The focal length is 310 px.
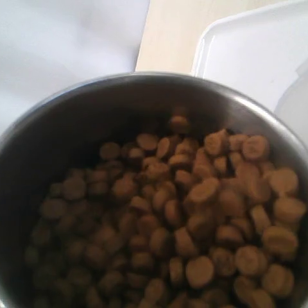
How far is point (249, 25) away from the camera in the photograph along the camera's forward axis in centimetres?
36.9

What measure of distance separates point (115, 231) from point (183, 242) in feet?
0.061

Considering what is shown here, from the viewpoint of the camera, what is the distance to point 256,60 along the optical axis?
353 millimetres

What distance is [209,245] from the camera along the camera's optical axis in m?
0.077

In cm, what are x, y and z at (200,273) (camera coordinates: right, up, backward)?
(0.9, -2.3, -6.4)

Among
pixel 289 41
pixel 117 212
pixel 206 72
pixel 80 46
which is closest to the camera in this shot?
pixel 117 212

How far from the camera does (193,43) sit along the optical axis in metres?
0.450

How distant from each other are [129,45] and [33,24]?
0.171m

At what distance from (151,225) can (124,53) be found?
1.729 ft

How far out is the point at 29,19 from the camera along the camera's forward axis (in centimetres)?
46.7

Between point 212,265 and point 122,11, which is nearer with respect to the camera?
point 212,265

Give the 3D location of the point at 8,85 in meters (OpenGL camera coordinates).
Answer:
(-0.212, 0.099, -0.458)

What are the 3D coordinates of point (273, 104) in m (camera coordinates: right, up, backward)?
(0.124, 0.051, -0.328)

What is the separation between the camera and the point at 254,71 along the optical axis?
0.353 m

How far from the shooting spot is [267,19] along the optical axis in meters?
0.350

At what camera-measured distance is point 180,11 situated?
48.9cm

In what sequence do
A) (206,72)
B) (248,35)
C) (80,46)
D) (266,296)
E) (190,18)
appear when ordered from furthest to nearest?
(80,46)
(190,18)
(206,72)
(248,35)
(266,296)

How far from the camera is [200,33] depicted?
0.440 m

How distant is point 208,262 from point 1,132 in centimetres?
45.6

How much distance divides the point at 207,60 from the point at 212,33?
0.036 meters

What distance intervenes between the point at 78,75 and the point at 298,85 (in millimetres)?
437

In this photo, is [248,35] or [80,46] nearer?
[248,35]

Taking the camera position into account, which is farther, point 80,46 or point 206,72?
point 80,46
